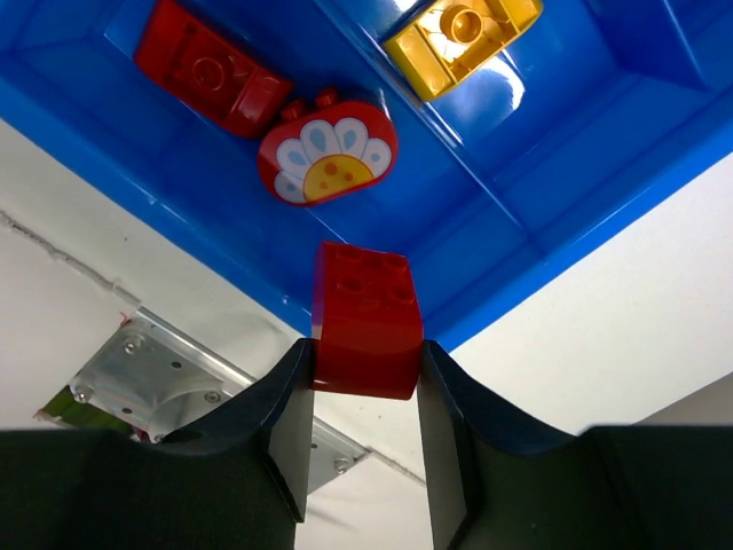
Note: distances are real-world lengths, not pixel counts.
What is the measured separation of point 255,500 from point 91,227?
235 millimetres

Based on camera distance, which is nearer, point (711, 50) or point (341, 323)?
point (341, 323)

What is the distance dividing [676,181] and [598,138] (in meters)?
0.046

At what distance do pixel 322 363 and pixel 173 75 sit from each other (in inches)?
5.48

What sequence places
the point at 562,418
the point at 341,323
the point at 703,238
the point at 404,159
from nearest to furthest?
the point at 341,323 < the point at 404,159 < the point at 703,238 < the point at 562,418

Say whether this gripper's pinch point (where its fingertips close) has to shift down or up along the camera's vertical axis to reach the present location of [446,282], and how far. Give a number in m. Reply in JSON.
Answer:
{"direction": "up", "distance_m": 0.021}

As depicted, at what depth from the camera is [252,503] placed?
63 millimetres

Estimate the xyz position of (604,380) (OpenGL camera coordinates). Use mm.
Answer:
(172, -75, -335)

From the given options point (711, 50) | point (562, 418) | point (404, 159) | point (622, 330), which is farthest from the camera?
point (562, 418)

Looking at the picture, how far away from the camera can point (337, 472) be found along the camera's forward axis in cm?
34.5

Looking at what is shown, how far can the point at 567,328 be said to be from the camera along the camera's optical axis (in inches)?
11.98

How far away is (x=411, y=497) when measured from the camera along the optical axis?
0.396 metres

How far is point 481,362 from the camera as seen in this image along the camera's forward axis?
0.317 m

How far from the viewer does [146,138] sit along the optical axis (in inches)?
6.60

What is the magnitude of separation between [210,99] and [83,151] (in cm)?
6.4

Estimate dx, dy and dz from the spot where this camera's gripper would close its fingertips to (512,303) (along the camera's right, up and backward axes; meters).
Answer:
(0.059, 0.012, -0.035)

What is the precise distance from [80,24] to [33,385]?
240 millimetres

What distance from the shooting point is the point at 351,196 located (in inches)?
9.39

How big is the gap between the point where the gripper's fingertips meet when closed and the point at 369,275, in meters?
0.023

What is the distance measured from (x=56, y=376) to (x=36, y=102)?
22.5cm

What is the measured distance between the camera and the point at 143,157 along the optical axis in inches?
6.26

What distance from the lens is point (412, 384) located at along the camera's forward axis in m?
0.135

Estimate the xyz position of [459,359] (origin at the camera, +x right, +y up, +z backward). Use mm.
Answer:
(59, -55, -314)

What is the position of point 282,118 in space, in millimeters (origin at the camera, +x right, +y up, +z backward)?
(-40, 70, -195)

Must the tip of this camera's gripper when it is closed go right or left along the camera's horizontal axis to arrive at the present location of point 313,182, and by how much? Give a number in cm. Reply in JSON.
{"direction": "left", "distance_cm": 2.5}

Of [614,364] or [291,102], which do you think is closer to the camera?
[291,102]
